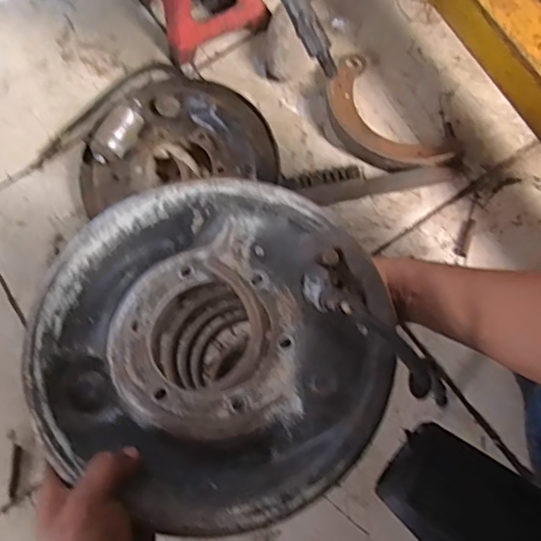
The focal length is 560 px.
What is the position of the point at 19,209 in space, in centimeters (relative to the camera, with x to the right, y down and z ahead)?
(-36.5, -8.9, 81.7)

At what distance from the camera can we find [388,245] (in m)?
0.760

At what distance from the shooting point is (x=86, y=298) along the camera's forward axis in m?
0.453

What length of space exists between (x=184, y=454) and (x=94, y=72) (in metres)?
0.685

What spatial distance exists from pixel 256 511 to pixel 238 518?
12 mm

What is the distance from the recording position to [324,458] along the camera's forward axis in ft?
1.250

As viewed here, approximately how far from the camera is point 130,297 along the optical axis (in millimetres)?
445

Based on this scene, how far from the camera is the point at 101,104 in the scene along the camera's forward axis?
2.842ft

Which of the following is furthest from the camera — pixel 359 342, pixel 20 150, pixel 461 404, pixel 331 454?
pixel 20 150

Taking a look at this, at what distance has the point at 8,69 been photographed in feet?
2.929

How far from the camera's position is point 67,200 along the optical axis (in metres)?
0.816

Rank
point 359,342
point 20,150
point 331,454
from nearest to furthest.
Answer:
point 331,454 → point 359,342 → point 20,150

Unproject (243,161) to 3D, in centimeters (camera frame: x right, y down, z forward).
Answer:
(-3.8, -15.1, 77.5)

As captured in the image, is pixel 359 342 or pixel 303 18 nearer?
pixel 359 342

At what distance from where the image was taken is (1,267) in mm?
791

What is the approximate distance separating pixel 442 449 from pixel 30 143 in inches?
28.06

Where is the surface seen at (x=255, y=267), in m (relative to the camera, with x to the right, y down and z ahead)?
(-0.012, -0.002, 0.453)

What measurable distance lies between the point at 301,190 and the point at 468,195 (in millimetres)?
233

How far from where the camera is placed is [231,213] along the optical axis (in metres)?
0.475

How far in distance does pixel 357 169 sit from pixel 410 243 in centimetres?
12.8

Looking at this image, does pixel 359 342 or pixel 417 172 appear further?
pixel 417 172

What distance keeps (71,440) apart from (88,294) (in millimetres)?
118
